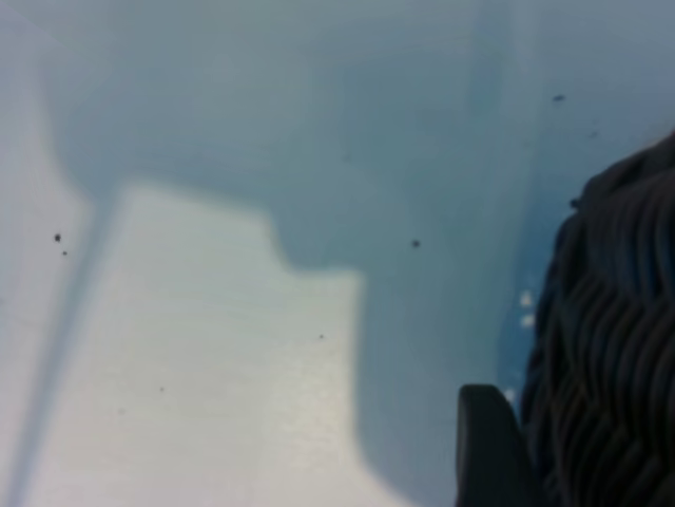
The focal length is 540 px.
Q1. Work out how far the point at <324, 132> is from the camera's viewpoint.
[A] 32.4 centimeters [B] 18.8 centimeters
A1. B

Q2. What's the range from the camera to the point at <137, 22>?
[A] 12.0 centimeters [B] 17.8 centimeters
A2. B

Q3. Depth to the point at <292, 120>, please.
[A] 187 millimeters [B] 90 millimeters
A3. A

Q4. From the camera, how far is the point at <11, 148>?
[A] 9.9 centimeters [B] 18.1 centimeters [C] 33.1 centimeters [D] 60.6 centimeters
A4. B

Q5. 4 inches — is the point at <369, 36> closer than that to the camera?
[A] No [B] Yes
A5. A

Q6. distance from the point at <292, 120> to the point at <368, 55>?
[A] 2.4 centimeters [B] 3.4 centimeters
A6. B

